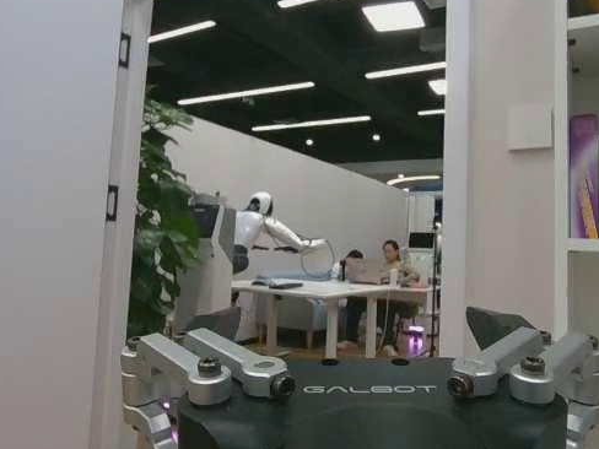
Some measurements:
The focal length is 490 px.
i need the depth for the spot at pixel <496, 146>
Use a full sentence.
In camera coordinates, the spot at pixel <496, 146> has a depth of 99 centimetres.
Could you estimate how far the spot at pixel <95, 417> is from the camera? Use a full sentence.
The scene depth at the spot at pixel <95, 417> is 163 centimetres.
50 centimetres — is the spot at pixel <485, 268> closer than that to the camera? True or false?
false
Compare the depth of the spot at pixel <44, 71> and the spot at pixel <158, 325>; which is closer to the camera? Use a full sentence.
Between the spot at pixel <44, 71> and the spot at pixel <158, 325>, the one closer to the camera is the spot at pixel <44, 71>.
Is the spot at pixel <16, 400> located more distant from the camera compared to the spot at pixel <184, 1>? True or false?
false
